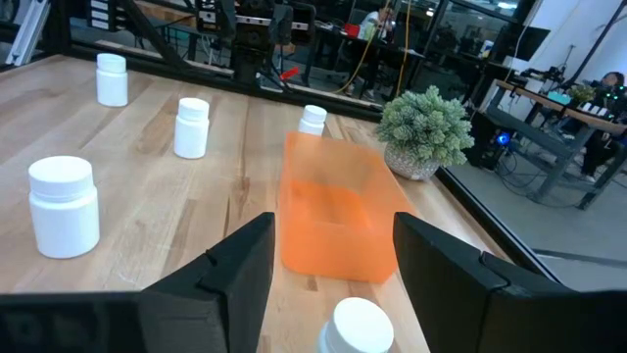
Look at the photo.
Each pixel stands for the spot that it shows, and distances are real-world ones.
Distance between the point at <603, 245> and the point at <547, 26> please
285.1 cm or so.
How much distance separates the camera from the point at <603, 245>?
Depth: 267.2 cm.
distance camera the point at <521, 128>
Around 330.8 cm.
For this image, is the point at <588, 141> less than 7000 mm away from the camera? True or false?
True
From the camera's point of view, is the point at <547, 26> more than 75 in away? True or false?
True
